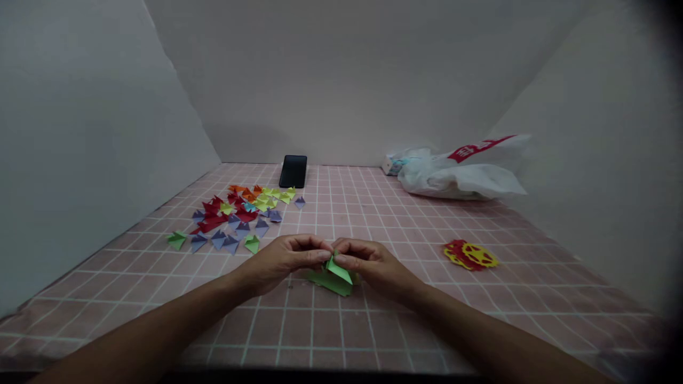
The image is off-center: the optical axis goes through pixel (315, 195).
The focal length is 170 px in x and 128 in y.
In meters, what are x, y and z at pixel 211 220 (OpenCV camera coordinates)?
(-0.241, 0.078, 0.384)

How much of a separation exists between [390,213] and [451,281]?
0.20 m

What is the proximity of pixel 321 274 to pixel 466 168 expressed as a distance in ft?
1.55

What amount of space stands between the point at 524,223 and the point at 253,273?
632 millimetres

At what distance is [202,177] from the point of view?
0.56 meters

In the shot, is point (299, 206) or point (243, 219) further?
point (299, 206)

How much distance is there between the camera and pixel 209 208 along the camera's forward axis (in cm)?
41.1

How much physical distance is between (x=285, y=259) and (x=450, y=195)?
0.51m

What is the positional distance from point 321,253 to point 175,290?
0.26 metres

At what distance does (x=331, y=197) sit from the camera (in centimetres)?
48.2

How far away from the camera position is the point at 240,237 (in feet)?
1.14

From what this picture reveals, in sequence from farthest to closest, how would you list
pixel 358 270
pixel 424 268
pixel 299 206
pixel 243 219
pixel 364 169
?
1. pixel 364 169
2. pixel 299 206
3. pixel 243 219
4. pixel 424 268
5. pixel 358 270

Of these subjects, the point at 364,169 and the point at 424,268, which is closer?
the point at 424,268

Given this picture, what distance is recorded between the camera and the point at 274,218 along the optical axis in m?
0.39

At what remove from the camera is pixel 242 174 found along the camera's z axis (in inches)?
22.97

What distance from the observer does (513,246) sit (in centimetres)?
35.2

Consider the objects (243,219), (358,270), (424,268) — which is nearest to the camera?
(358,270)

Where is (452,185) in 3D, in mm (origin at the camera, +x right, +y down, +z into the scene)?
(368, -37, 444)

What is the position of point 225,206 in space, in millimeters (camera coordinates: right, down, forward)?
(-234, 38, 430)

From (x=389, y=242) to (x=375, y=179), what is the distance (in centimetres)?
31.6

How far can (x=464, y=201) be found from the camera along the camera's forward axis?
49.2cm

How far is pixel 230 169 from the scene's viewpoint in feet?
2.03
